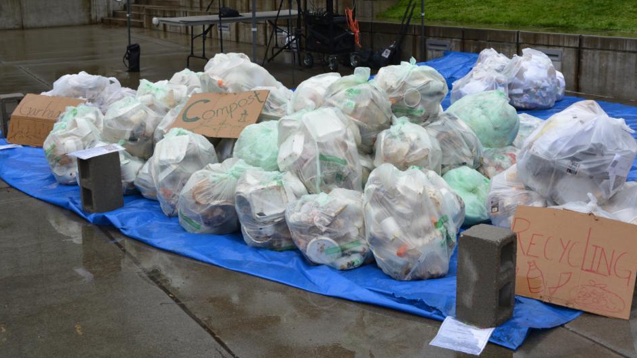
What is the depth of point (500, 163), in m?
5.258
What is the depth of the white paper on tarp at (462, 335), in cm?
329.3
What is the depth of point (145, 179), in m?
5.254
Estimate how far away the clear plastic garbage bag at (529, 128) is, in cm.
620.3
